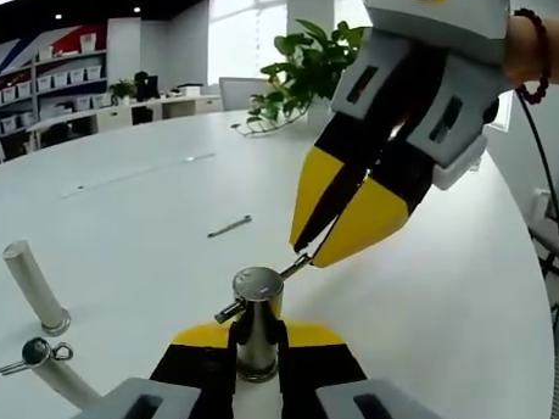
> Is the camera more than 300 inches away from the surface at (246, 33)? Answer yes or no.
no
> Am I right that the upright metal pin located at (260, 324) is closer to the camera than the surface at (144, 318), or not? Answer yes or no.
yes
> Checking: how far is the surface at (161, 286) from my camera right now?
6.6 inches
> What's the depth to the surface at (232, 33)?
130.2 inches
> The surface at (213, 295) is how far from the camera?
6.6 inches
